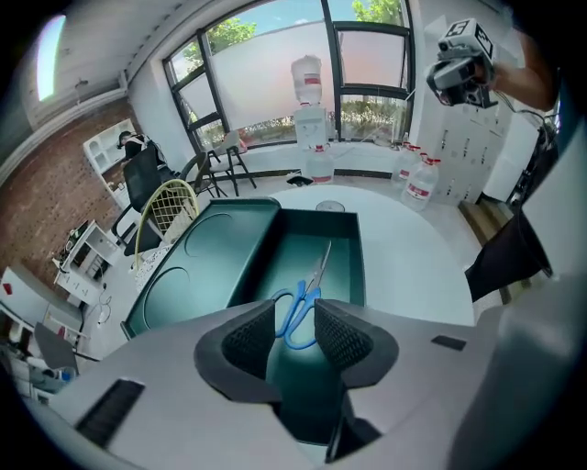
point [397, 152] depth estimate	1.39 m
farther from lens, point [249, 184] or point [402, 145]	point [249, 184]
point [268, 117] camera range	1.85 m
